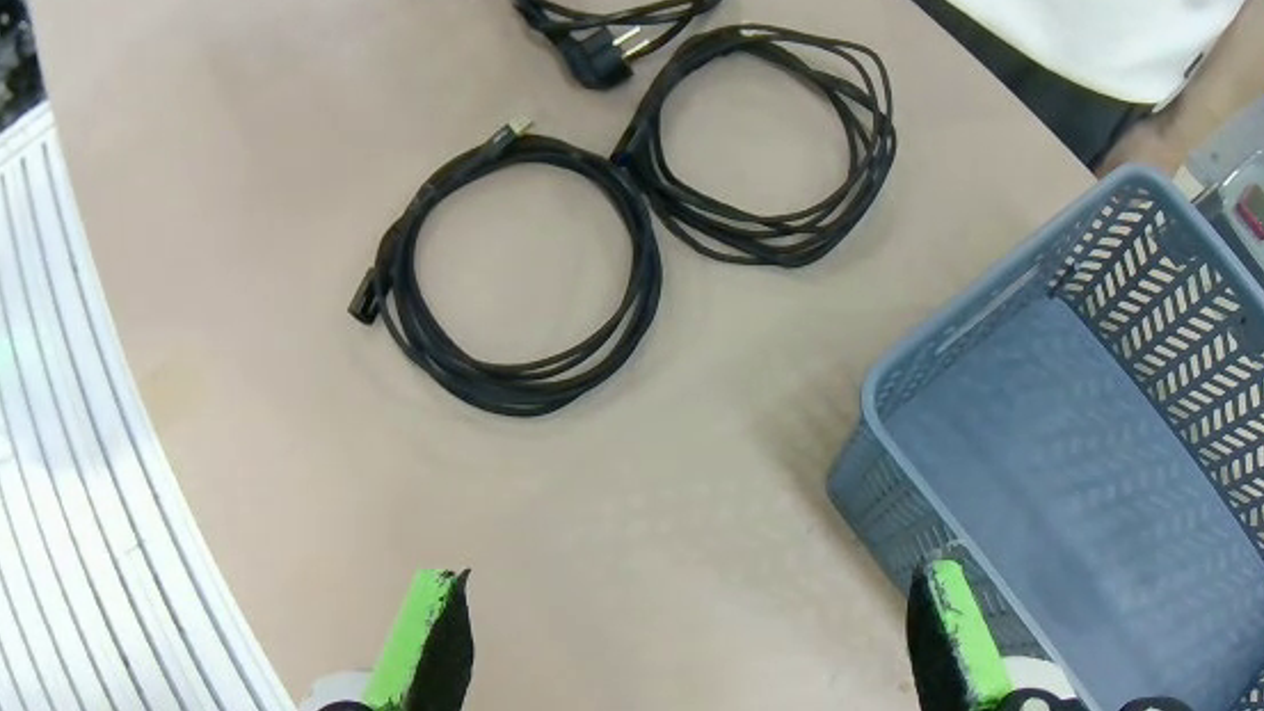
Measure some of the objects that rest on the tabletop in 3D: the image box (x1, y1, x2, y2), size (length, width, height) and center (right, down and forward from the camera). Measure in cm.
coiled black cable: [613, 25, 896, 267]; [19.7, 15.6, 2.8]; [8.9, -14.8, 50.2] cm

